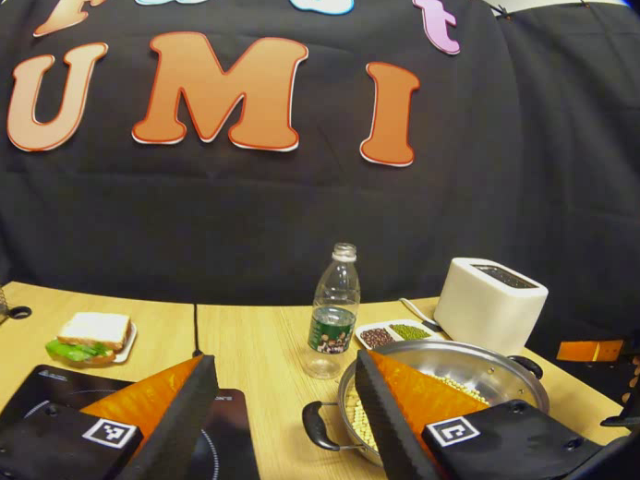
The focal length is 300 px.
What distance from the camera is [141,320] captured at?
455 millimetres

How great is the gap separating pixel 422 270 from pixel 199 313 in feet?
1.991

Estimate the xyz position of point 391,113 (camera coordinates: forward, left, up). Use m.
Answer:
(0.637, -0.181, 0.340)

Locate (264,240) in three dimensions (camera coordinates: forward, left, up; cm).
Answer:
(63.6, 12.0, -0.2)

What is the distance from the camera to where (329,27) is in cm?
53.9

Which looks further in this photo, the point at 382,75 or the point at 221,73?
the point at 382,75

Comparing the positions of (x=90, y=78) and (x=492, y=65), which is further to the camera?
(x=492, y=65)

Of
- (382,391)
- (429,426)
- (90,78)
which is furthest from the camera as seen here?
(90,78)

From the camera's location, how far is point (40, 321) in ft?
1.115

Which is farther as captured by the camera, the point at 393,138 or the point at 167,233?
the point at 393,138

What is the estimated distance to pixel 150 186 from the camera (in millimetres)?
517

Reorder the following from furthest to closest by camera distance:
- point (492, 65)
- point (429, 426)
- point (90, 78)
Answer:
point (492, 65) → point (90, 78) → point (429, 426)

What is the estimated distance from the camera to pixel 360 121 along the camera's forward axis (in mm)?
620

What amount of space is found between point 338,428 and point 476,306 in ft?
1.091

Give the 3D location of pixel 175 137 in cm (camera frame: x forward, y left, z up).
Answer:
(50.3, 28.4, 23.3)

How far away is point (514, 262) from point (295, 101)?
936mm

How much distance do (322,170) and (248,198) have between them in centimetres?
17.5

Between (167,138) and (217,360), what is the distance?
479 millimetres

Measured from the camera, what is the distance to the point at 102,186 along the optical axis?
0.482m

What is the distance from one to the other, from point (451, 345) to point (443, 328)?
174 millimetres

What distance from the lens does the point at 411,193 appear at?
2.358 ft

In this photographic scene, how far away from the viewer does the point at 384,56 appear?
59.4 centimetres

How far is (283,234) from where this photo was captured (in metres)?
0.648
